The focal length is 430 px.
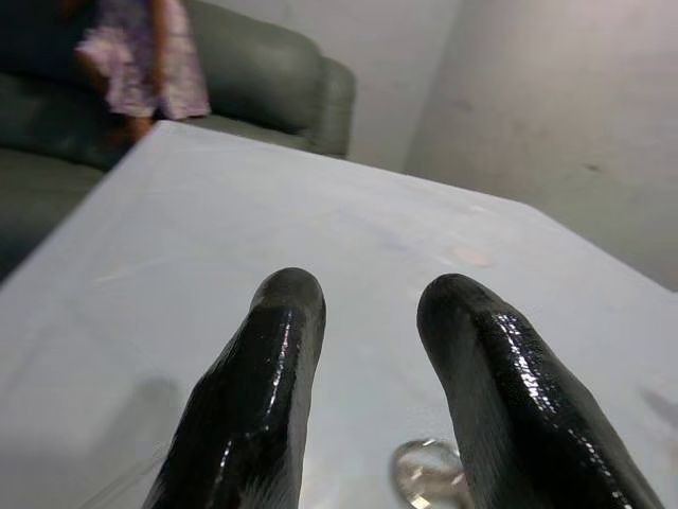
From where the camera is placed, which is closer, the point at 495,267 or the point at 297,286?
the point at 297,286

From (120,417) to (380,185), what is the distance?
1.984 feet

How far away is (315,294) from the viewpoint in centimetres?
9.1

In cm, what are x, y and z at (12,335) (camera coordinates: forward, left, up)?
(19.6, 15.2, -3.7)

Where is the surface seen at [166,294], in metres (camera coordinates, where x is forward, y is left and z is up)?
(0.260, 0.107, -0.023)

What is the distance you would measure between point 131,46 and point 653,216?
1343 mm

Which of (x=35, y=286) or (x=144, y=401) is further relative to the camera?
(x=35, y=286)

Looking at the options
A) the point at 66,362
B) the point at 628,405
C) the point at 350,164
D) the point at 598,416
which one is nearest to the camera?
the point at 598,416

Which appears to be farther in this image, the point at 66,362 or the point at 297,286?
the point at 66,362

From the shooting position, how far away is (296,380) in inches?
2.56

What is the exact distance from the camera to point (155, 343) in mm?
218

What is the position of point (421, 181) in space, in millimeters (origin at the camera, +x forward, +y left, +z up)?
(817, -146, 139)

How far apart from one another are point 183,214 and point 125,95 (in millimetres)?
1001

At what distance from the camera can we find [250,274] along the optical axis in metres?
0.311

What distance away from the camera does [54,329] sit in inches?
8.15

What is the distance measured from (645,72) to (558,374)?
3.902ft

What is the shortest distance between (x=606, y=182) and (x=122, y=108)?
49.64 inches

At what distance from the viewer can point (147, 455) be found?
16.1cm

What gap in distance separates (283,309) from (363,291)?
262 mm

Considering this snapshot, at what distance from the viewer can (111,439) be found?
16.3 centimetres

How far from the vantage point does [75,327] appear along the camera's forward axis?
0.212 m

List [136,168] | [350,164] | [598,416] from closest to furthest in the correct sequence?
[598,416]
[136,168]
[350,164]

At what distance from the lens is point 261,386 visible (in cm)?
6.1
